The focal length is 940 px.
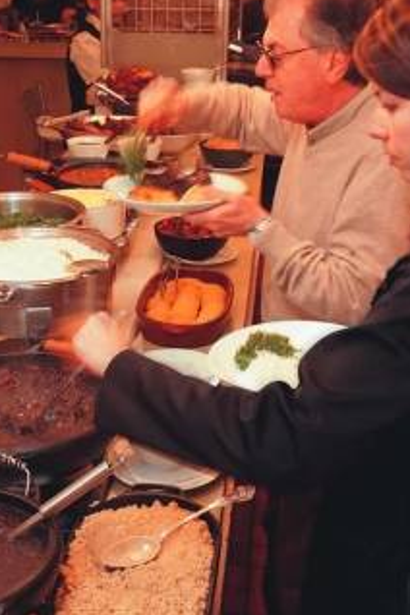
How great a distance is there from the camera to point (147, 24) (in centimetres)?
496

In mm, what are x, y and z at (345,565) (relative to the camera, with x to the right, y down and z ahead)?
(228, 421, 1542)

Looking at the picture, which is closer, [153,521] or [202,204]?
[153,521]

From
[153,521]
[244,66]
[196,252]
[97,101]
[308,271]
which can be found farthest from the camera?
[244,66]

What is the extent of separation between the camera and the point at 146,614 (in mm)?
1316

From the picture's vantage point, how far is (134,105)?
14.4ft

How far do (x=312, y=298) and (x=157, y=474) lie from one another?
62 cm

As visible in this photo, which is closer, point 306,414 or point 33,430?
point 306,414

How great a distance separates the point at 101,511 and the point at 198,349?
76 centimetres

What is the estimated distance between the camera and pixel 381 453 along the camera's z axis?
1.43 metres

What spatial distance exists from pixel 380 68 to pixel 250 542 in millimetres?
2316

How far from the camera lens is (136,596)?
1348 mm

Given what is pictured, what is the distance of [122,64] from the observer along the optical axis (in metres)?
5.01

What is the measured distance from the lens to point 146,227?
3259 millimetres

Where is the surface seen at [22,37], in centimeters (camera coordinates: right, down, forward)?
(-174, -257, 900)

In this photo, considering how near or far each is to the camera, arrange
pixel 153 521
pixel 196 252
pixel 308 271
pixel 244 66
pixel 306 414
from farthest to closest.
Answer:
pixel 244 66
pixel 196 252
pixel 308 271
pixel 153 521
pixel 306 414

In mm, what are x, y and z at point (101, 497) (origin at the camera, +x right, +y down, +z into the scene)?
(-185, 341, 1669)

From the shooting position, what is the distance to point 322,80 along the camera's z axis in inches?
90.1

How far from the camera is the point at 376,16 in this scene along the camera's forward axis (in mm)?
1337

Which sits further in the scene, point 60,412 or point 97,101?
point 97,101

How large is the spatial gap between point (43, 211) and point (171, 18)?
2.57 meters

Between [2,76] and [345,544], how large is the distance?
6.53 meters
